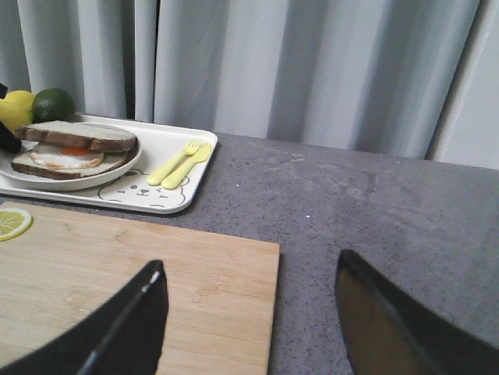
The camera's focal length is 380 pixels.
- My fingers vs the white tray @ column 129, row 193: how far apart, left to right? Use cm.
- 16.6 cm to the left
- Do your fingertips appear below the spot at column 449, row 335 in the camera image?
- no
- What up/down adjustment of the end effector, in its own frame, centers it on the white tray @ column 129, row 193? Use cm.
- 13.0 cm down
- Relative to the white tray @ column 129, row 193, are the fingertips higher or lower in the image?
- lower
